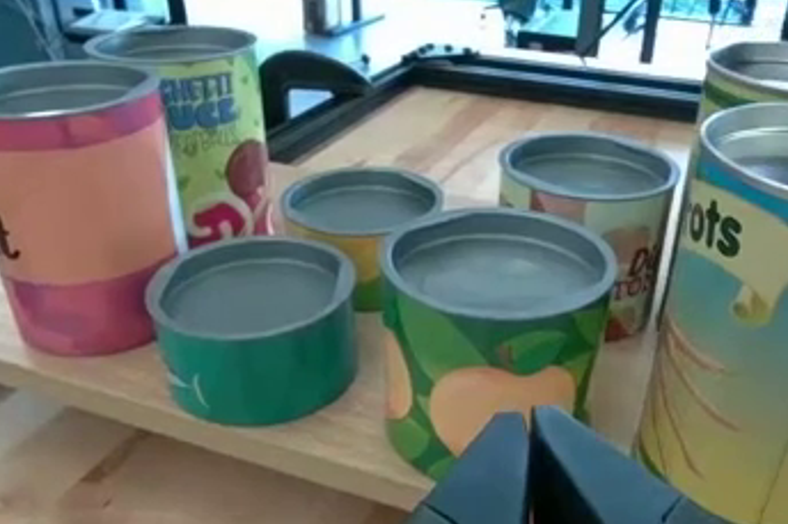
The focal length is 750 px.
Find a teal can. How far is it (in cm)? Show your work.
Position in the image: (255, 328)
Edges: (157, 334), (352, 329)
Apparent span = sqrt((352 - 157)^2 + (334 - 329)^2) = 195 px
Actual span: about 5.8 cm
Depth = focal length * actual span / apparent span = 750 * 5.8 / 195 = 22.3 cm
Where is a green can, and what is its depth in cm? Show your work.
Position in the image: (495, 339)
Edges: (388, 346), (603, 336)
Apparent span = sqrt((603 - 388)^2 + (346 - 336)^2) = 215 px
Actual span: about 5.7 cm
Depth = focal length * actual span / apparent span = 750 * 5.7 / 215 = 19.9 cm
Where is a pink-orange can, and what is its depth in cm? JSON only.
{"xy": [62, 202], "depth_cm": 22.7}
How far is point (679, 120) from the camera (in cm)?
64.7
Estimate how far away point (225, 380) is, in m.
0.220
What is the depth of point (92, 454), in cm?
28.0
